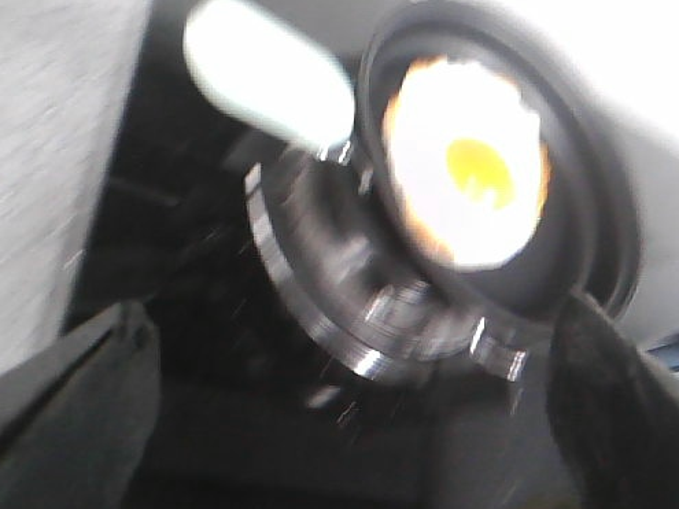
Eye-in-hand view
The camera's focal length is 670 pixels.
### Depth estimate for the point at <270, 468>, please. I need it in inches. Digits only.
10.9

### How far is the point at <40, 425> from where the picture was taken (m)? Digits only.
0.076

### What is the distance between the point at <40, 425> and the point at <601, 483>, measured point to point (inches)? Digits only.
2.8

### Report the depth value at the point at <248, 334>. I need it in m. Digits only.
0.291

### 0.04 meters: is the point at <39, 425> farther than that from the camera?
yes

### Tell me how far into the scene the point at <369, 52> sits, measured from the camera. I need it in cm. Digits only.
26.9

